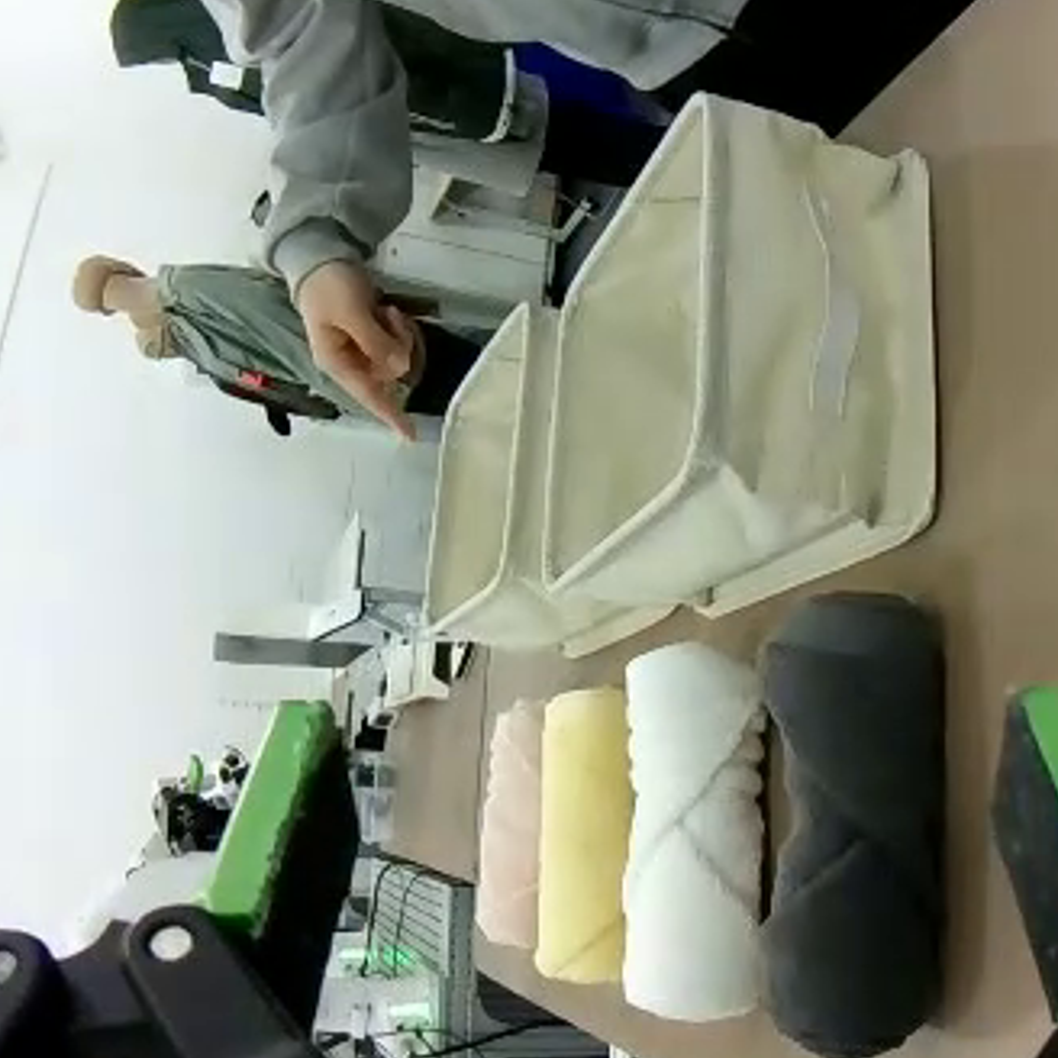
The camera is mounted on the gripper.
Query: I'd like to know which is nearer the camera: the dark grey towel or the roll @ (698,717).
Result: dark grey towel
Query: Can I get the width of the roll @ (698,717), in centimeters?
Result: 7.3
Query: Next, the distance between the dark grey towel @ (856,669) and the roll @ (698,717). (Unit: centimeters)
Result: 16.0
